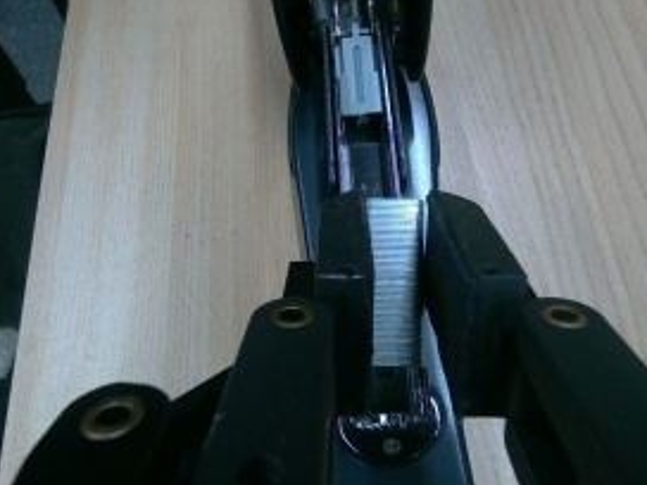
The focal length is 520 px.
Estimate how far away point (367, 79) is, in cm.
15.6
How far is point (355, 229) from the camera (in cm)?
8.9
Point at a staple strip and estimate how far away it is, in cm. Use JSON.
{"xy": [396, 279], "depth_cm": 9.9}
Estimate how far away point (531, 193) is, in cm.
18.4
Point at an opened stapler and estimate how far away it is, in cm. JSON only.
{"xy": [360, 96], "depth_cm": 15.4}
